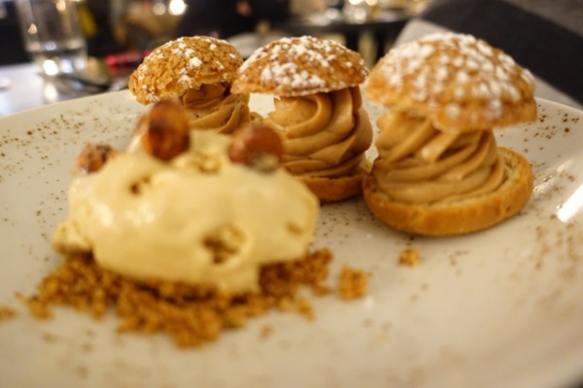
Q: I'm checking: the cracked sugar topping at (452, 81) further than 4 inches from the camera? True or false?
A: true
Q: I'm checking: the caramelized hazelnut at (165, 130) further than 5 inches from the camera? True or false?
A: true
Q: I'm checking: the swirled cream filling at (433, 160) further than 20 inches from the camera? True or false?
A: false
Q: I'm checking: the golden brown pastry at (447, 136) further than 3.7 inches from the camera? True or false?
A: true
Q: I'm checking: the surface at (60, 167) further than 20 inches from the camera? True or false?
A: false
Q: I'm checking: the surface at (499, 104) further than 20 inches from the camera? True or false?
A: false
